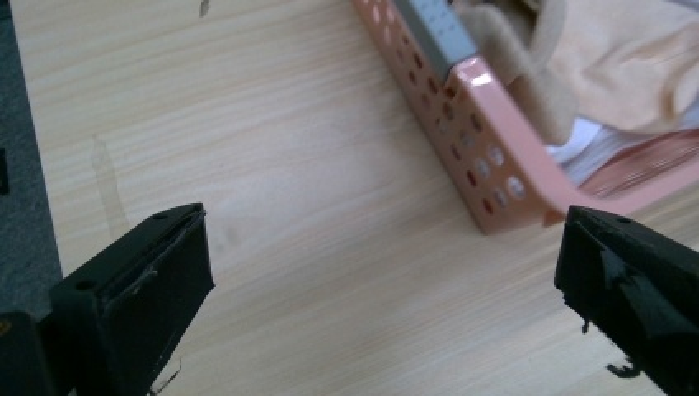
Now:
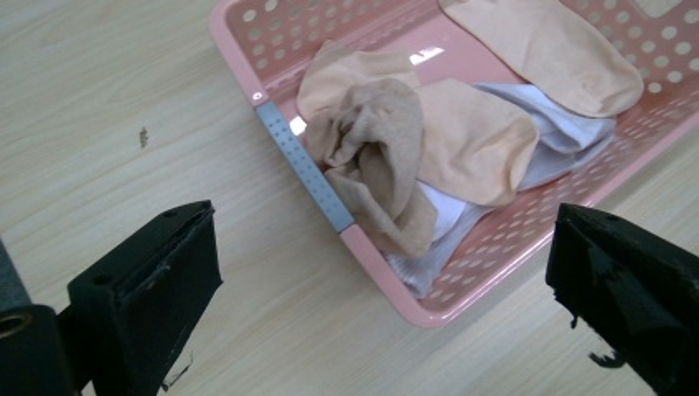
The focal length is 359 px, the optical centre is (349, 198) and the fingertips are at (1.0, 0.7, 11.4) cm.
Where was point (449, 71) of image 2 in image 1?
out of view
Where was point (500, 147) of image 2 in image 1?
[657, 63]
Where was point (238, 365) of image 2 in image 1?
[263, 283]
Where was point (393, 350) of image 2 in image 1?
[474, 306]
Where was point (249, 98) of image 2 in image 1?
out of view
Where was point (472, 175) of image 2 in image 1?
[616, 88]
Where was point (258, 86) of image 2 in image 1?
out of view
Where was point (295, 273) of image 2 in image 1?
[357, 183]
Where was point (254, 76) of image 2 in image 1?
out of view
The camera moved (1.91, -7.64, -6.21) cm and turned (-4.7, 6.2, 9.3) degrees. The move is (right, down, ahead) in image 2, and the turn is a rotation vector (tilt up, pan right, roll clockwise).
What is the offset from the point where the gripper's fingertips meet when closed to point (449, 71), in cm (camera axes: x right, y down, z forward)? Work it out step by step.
Same point in image 1: out of view, so can't triangulate
Depth ≈ 29.8 cm
Right of the camera = (x − centre x) × depth ÷ focal length = (449 − 349) × 29.8 ÷ 359 = 8.3 cm
Down from the camera = (y − centre y) × depth ÷ focal length = (71 − 198) × 29.8 ÷ 359 = -10.5 cm
From the fingertips = (right, down, depth) − fingertips = (8.3, -10.5, 29.8) − (1.0, 0.7, 11.4) = (7.3, -11.2, 18.4) cm
Would closing now pinch that exact spot? no
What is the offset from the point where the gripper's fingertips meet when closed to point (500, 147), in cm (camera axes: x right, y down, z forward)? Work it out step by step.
Same point in image 1: (657, 63)
Lens distortion: small
With the camera's turn undone = (657, 63) rotated by (4.7, -6.2, -9.3) degrees = (579, -3)
Parallax in y = -3 − 147 = -150 px
Pixels from centre = -3 − 198 = -201 px
Depth = (focal length × move down − pixels from centre × move ahead) ÷ parallax = (359 × (-7.64) − (-201) × (-6.21)) ÷ (-150) = (-2742.76 − 1248.21) ÷ (-150) = -3990.97 ÷ (-150) = 26.6 cm
Right of the camera = (x − centre x) × depth ÷ focal length = (500 − 349) × 26.6 ÷ 359 = 11.2 cm
Down from the camera = (y − centre y) × depth ÷ focal length = (147 − 198) × 26.6 ÷ 359 = -3.8 cm
From the fingertips = (right, down, depth) − fingertips = (11.2, -3.8, 26.6) − (1.0, 0.7, 11.4) = (10.2, -4.5, 15.2) cm
Would closing now pinch that exact spot? no
